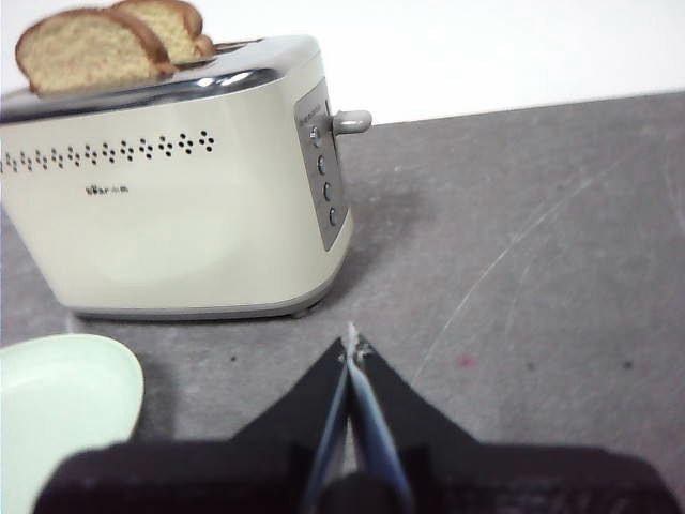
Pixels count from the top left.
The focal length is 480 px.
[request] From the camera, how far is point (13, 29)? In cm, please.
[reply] 75.7
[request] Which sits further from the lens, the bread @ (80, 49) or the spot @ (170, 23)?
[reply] spot @ (170, 23)
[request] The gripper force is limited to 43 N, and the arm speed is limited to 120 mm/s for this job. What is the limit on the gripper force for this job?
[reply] 43 N
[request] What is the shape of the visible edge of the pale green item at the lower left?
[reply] Rounded and curved
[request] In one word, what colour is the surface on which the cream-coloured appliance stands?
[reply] Grey
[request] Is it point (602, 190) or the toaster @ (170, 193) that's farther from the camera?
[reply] point (602, 190)
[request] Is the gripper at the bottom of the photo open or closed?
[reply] The gripper is closed.
